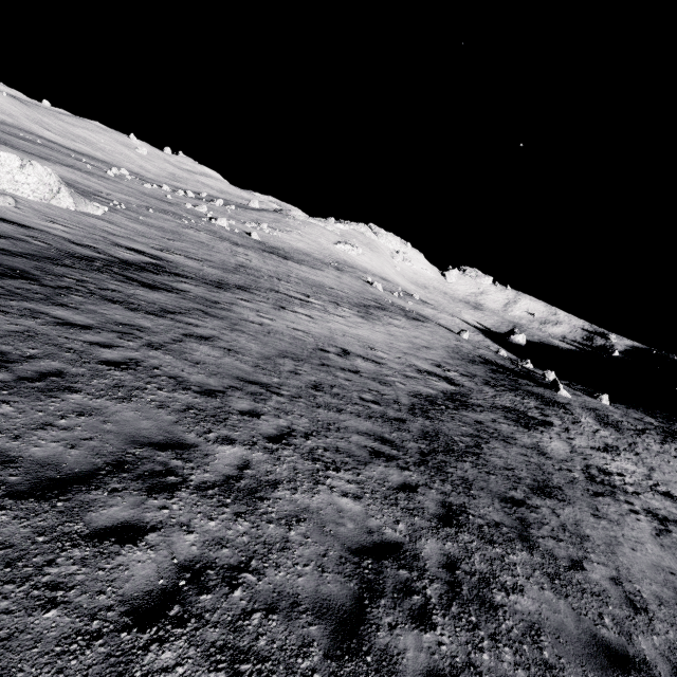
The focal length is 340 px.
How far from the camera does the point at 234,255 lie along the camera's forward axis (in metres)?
33.3

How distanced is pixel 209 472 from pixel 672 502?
21.2 meters

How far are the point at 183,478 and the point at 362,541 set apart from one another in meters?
3.12

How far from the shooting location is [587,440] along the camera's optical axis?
20.2 m

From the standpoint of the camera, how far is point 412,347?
27422 mm

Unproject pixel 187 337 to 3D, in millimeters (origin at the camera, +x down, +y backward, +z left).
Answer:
(-17, -11094, 4940)

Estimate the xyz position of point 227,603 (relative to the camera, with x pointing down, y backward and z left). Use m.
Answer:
(3.02, -3.85, 1.26)

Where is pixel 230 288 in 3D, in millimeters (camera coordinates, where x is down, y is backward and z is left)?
(-3099, -20875, 6687)

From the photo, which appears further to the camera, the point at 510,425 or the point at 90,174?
the point at 90,174

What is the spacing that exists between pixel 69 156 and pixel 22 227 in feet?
186

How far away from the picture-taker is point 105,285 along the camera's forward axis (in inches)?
494

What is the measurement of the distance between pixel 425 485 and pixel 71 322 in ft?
32.8

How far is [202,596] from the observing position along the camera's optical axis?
381cm

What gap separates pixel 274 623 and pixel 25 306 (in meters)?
9.56

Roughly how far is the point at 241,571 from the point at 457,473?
23.8 feet

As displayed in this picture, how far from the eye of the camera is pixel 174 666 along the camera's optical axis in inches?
123

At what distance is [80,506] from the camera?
4.23 meters

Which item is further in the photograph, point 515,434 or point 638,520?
point 515,434

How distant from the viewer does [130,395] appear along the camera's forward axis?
22.7ft

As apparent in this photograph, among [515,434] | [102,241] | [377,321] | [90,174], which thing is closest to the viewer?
[515,434]

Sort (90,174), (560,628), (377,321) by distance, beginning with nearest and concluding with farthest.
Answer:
(560,628) → (377,321) → (90,174)

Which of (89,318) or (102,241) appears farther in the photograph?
(102,241)

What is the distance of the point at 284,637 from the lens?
148 inches
